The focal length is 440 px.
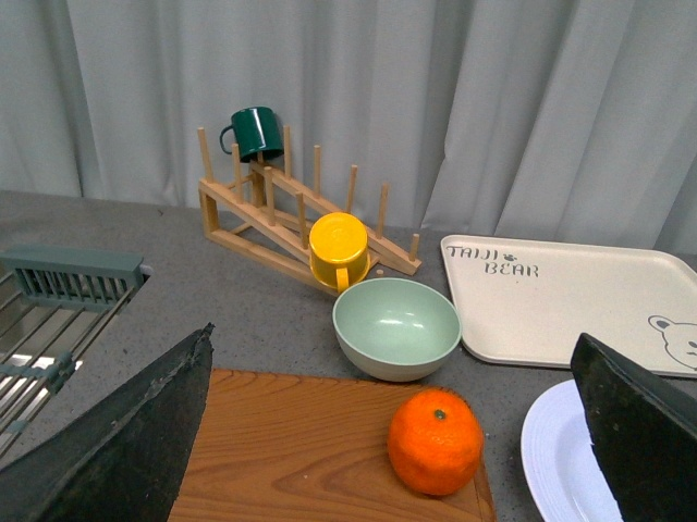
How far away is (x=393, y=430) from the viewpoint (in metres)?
0.347

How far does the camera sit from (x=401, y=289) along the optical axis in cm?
52.4

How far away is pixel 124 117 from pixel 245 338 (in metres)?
0.445

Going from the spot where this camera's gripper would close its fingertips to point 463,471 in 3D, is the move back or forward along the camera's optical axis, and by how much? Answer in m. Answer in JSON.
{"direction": "forward", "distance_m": 0.223}

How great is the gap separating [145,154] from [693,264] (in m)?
0.939

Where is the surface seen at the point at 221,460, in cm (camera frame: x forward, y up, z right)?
(37.1, -16.6, -10.8)

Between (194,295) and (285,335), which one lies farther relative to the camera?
(194,295)

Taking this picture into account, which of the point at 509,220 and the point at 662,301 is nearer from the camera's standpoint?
the point at 662,301

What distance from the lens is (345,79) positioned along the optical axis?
0.635m

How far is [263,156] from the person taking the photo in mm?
690

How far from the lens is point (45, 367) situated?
507 mm

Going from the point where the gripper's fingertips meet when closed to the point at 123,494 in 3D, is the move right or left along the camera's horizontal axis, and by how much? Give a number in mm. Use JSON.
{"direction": "left", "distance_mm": 46}

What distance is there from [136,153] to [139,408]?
764 mm

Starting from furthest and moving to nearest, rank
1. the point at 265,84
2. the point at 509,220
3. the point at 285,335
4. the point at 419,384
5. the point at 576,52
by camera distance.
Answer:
1. the point at 509,220
2. the point at 265,84
3. the point at 576,52
4. the point at 285,335
5. the point at 419,384

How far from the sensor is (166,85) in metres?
0.679

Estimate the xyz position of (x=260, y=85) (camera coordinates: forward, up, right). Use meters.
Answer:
(0.664, 0.280, -0.133)

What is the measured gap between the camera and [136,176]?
75.5cm

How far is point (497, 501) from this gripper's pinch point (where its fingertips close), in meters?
0.335

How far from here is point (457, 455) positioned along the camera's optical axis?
0.321 meters

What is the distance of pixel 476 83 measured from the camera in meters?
0.605

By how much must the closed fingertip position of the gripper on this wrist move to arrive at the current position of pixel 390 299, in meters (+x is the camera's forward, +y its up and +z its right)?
(0.424, -0.020, 0.041)

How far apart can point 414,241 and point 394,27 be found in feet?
0.963

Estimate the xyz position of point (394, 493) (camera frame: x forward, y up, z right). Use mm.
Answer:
(356, -186, 39)

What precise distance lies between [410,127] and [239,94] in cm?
26.8

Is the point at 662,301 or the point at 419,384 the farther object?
the point at 662,301

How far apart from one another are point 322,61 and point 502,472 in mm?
572

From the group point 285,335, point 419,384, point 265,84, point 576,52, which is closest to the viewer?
point 419,384
